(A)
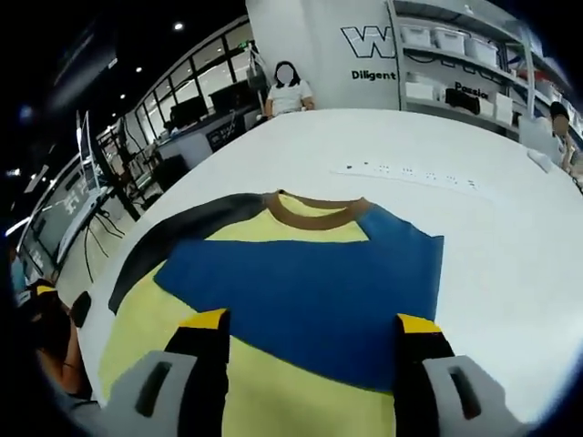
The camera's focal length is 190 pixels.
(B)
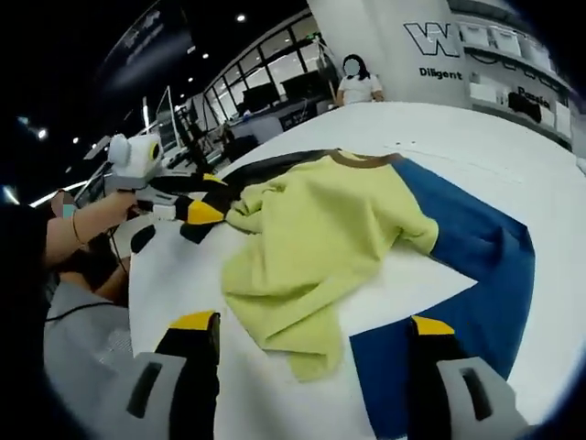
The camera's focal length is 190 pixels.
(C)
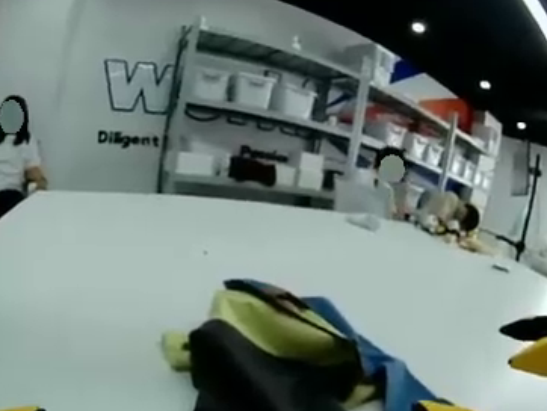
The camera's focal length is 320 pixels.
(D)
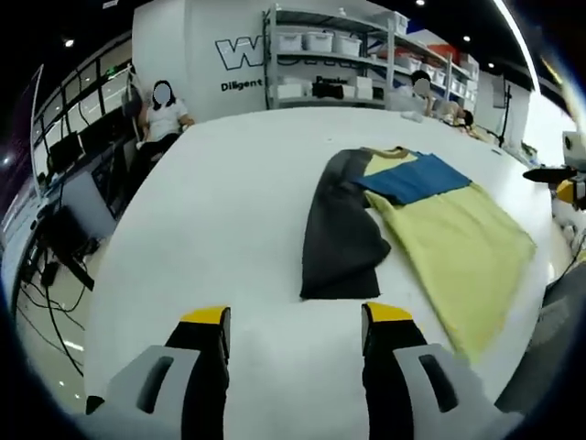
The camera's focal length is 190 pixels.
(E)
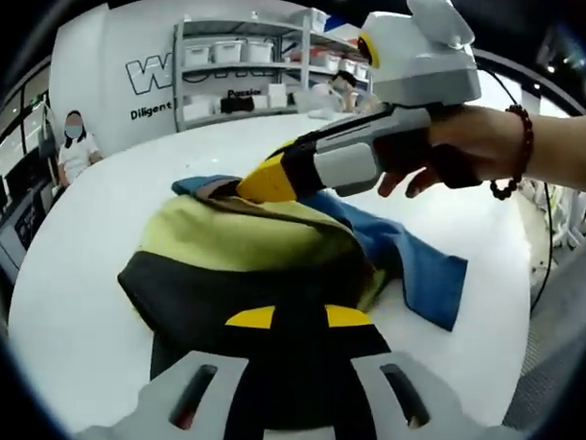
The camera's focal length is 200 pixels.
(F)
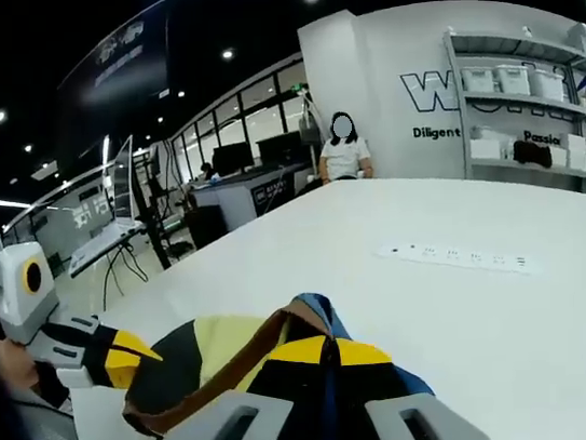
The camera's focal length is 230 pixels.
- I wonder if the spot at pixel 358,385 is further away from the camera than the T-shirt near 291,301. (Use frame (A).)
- no
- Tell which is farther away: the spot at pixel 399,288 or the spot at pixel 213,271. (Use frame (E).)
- Of the spot at pixel 399,288 and the spot at pixel 213,271, the more distant from the viewpoint is the spot at pixel 399,288.
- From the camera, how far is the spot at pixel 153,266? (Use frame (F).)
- The spot at pixel 153,266 lies at roughly 277.2 centimeters from the camera.
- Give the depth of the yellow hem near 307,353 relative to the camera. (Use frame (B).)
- The depth of the yellow hem near 307,353 is 12.0 centimeters.
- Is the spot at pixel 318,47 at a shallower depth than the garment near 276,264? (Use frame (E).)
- no
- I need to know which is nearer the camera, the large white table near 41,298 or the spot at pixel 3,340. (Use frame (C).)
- Looking at the large white table near 41,298 and the spot at pixel 3,340, the camera sits closer to the spot at pixel 3,340.
